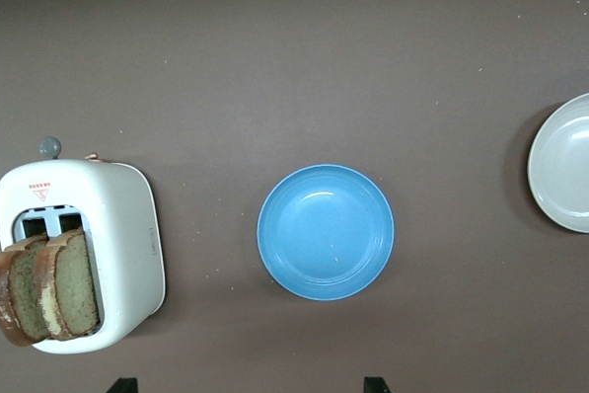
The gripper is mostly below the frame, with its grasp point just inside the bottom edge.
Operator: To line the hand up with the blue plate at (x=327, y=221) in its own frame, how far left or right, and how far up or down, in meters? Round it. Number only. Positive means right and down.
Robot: (0.08, -0.06)
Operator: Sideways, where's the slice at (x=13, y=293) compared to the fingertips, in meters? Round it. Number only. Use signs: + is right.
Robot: -0.24
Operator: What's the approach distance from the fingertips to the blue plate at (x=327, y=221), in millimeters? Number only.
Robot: 410
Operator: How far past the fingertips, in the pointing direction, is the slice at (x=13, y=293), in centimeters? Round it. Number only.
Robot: 20
